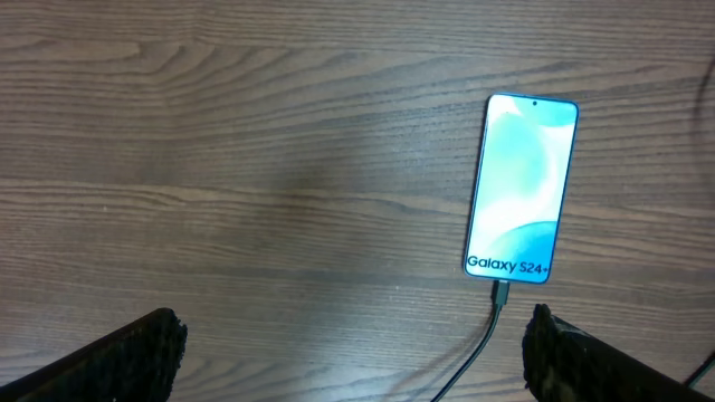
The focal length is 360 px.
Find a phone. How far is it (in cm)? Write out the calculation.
Position in the image: (530, 122)
Endpoints: (507, 279), (535, 97)
Size in the image = √((535 − 507)² + (279 − 97)²) = 184 px
True size ≈ 15.7 cm
Depth = focal length × true size / size in the image = 360 × 15.7 / 184 = 30.7 cm
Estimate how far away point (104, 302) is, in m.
0.337
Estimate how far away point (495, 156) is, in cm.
30.7
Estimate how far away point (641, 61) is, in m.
0.303
